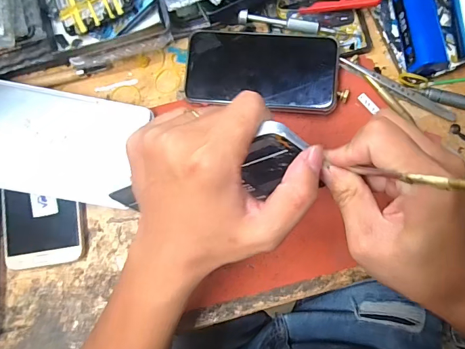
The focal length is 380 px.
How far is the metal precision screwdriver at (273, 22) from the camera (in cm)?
38.2
